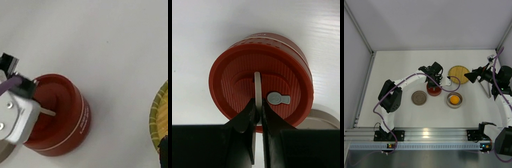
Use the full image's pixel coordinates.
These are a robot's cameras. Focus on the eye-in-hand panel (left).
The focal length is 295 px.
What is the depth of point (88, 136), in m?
0.44
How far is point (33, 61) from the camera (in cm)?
57.9
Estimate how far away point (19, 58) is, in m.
0.60
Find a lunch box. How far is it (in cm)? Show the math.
Position in the image: (59, 114)
Endpoints: (53, 156), (67, 78)
Apparent size = √((67 - 53)² + (156 - 78)²) = 79 px
Actual size ≈ 11.4 cm
Depth = focal length × actual size / apparent size = 295 × 11.4 / 79 = 42.6 cm
